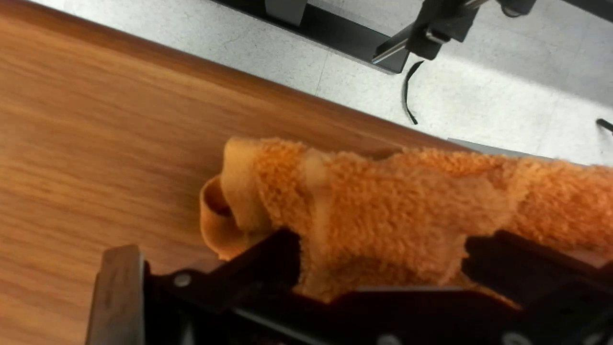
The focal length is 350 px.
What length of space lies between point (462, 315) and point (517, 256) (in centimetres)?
4.9

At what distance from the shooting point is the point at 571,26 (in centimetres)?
90.5

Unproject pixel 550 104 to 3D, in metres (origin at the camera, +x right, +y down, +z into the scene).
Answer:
(0.641, -0.184, 0.932)

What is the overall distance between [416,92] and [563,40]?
1.339 ft

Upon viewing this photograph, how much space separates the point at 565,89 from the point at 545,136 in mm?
131

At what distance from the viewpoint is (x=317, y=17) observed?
83.3cm

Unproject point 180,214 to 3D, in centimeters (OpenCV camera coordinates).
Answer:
(-5.5, 1.7, 15.2)

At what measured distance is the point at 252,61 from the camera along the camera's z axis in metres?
0.839

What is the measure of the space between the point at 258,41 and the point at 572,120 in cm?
84.8

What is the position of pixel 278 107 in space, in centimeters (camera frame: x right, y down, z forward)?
(-1.3, -2.8, 14.9)

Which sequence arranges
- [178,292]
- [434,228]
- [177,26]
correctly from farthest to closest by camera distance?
[177,26] → [434,228] → [178,292]

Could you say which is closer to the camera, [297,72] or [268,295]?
[268,295]

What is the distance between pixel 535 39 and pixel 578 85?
17.4 centimetres

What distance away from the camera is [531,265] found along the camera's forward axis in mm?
97

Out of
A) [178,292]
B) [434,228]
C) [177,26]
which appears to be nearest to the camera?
[178,292]

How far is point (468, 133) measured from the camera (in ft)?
3.026

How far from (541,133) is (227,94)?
1.035m

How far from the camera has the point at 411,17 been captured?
2.840 feet

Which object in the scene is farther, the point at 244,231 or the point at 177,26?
the point at 177,26

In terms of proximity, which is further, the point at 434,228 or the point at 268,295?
the point at 434,228

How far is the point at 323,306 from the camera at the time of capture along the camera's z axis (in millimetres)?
82

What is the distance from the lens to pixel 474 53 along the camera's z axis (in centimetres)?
89.6

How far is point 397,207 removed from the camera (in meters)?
0.128
